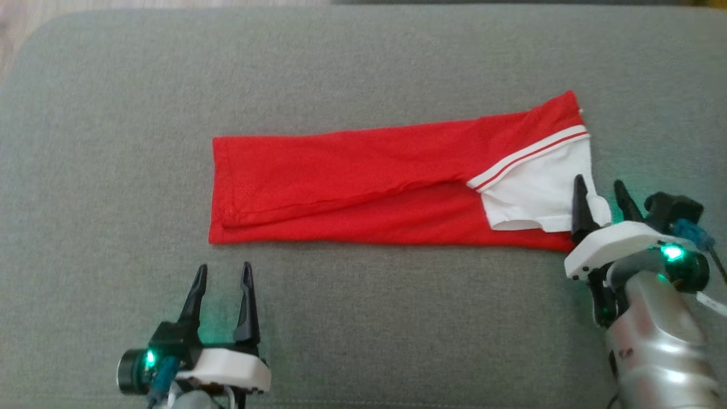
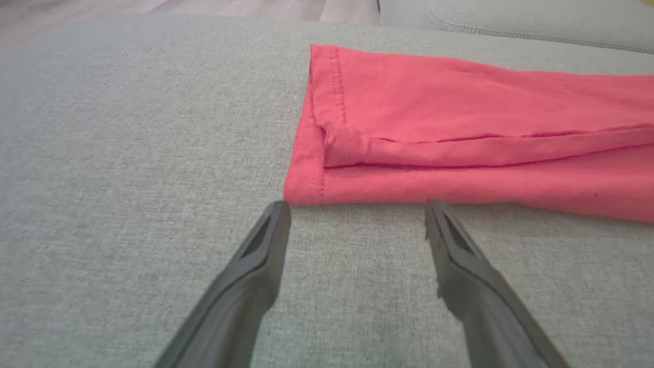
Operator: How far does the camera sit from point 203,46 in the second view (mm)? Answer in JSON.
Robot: {"estimate_mm": 288}
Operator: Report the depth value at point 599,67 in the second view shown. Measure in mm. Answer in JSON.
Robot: {"estimate_mm": 275}
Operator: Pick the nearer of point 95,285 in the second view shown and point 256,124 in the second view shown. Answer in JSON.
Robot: {"estimate": "point 95,285 in the second view shown"}
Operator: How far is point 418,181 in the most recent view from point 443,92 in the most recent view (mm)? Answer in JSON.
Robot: {"estimate_mm": 80}
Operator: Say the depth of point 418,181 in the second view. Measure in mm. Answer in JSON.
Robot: {"estimate_mm": 153}
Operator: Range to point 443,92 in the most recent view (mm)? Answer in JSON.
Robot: {"estimate_mm": 203}
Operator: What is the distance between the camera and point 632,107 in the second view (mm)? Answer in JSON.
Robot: {"estimate_mm": 204}
